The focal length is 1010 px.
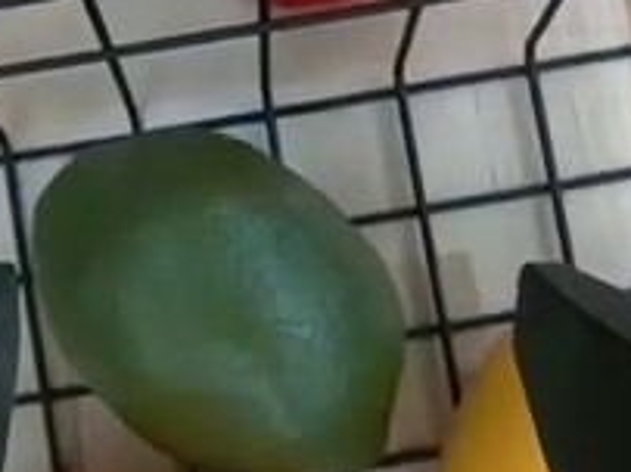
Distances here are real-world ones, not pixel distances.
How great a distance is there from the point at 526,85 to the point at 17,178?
0.361ft

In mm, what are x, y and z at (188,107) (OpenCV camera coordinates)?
(-28, -28, 213)

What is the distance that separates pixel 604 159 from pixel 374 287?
0.069 meters

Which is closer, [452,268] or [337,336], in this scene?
[337,336]

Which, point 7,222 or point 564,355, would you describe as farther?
point 7,222

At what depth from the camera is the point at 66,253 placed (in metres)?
0.173

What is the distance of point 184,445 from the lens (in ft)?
0.571

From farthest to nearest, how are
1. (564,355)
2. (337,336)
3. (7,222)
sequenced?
(7,222) → (337,336) → (564,355)

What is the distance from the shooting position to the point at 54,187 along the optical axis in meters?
0.178

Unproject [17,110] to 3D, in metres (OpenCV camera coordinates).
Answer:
(-0.065, -0.027, 0.211)

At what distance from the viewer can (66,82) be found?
212 mm

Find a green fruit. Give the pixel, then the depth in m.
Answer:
(219,305), 0.166 m

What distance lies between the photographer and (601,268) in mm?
220

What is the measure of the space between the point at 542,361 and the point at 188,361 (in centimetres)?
7.5

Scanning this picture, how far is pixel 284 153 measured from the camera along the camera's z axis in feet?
0.705

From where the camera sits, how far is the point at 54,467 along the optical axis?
211 mm

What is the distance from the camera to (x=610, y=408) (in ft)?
0.305

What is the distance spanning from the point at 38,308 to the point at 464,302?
8.9cm
